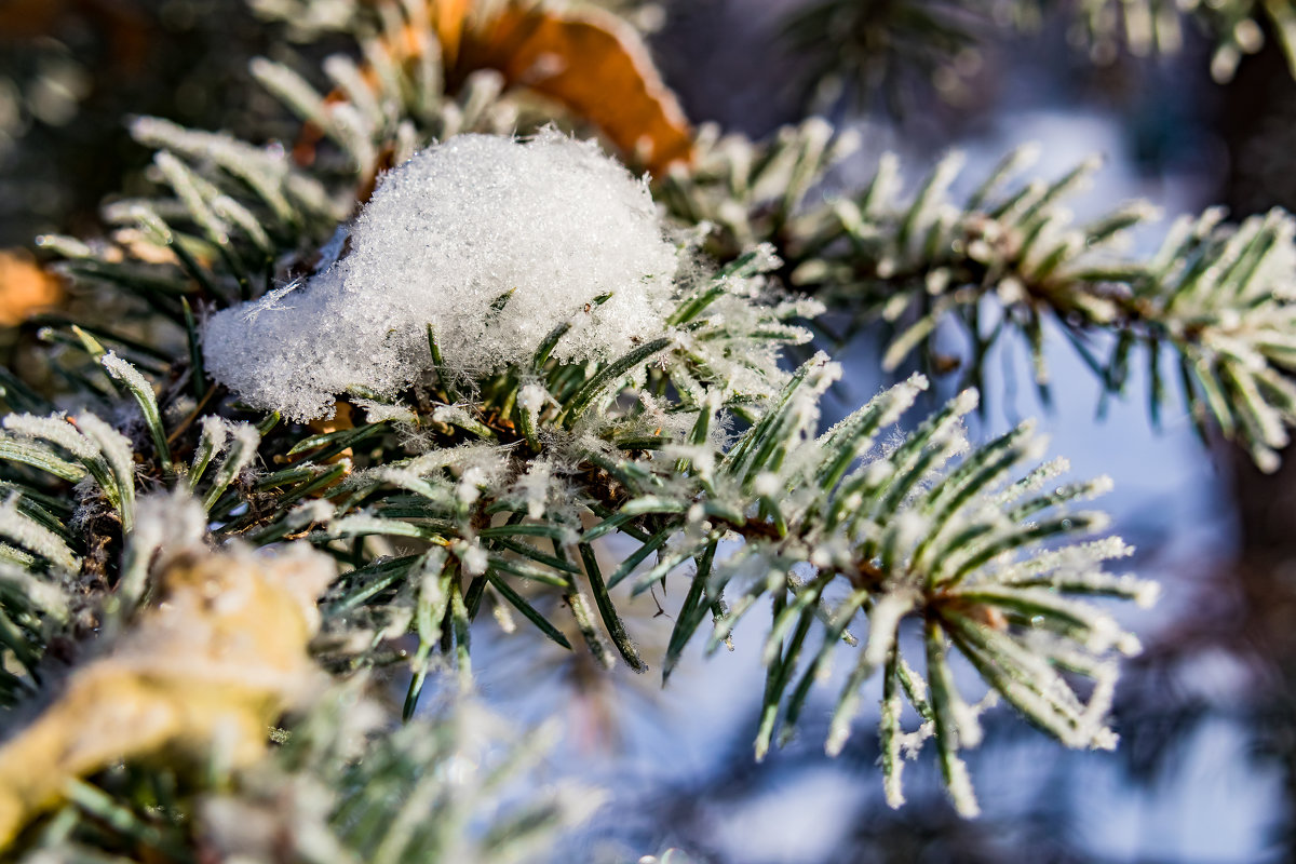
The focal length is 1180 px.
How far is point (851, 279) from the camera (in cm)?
17.7
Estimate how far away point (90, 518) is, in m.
0.122
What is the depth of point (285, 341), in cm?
13.1
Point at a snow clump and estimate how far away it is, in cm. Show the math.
Location: (460, 278)
Endpoints: (207, 363), (655, 207)
Size in pixels = √((655 - 207)² + (363 - 207)²) = 474 px
Real size ≈ 5.2 cm
Distance = focal length · real size / size in pixels = 1180 · 5.2 / 474 = 12.9 cm
